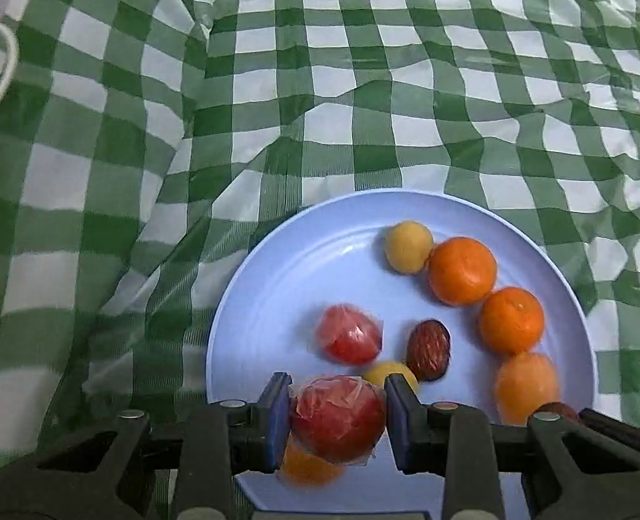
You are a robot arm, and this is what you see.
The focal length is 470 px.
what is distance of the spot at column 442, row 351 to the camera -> 8.7 inches
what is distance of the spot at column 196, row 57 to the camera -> 12.4 inches
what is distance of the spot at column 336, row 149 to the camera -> 11.7 inches
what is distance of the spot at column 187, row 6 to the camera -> 12.8 inches
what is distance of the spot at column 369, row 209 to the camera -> 10.2 inches
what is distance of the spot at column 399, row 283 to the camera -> 10.0 inches
